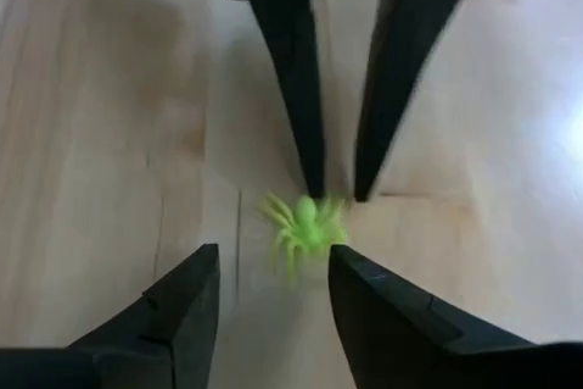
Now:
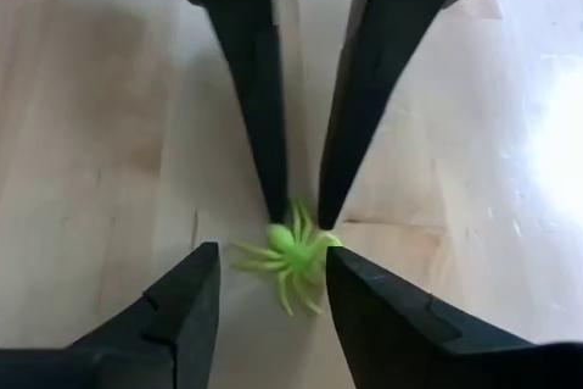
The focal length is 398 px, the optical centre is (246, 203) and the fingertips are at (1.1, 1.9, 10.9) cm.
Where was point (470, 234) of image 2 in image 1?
[497, 205]
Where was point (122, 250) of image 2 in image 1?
[173, 233]
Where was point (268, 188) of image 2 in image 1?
[306, 166]
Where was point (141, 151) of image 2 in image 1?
[186, 137]
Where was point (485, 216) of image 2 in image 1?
[510, 187]
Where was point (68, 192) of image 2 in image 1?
[121, 178]
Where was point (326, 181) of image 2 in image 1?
[360, 156]
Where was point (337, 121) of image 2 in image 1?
[370, 100]
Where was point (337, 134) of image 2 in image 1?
[370, 114]
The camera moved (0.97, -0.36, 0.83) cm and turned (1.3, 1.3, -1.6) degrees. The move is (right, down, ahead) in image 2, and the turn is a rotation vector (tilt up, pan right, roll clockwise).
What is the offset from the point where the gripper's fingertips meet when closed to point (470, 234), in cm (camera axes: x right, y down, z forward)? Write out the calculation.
In image 1: (497, 205)
Lens distortion: small, but there's too little parallax to triangulate reliably
Estimated depth ≈ 11.9 cm
Right of the camera = (x − centre x) × depth / focal length = (470 − 246) × 11.9 / 398 = 6.7 cm
Down from the camera = (y − centre y) × depth / focal length = (234 − 203) × 11.9 / 398 = 0.9 cm
Offset = (right, down, depth) − fingertips = (6.7, 0.9, 11.9) − (1.1, 1.9, 10.9) = (5.6, -1.0, 1.0) cm
Between the fingers? no
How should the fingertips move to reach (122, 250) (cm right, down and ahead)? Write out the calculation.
In image 1: (173, 233)
Lens distortion: small
With the camera's turn undone = (173, 233) rotated by (-1.3, -1.3, 1.6) degrees = (163, 240)
Disparity in x = 163 − 122 = 41 px
Pixels from centre = 163 − 246 = -83 px
Depth = (focal length × move right − pixels from centre × move ahead) / disparity = (398 × 0.97 − (-83) × 0.83) / 41 = (386.06 − (-68.89)) / 41 = 454.95 / 41 = 11.1 cm
Right of the camera = (x − centre x) × depth / focal length = (122 − 246) × 11.1 / 398 = -3.5 cm
Down from the camera = (y − centre y) × depth / focal length = (250 − 203) × 11.1 / 398 = 1.3 cm
Offset = (right, down, depth) − fingertips = (-3.5, 1.3, 11.1) − (1.1, 1.9, 10.9) = (-4.6, -0.6, 0.2) cm
Between the fingers? maybe
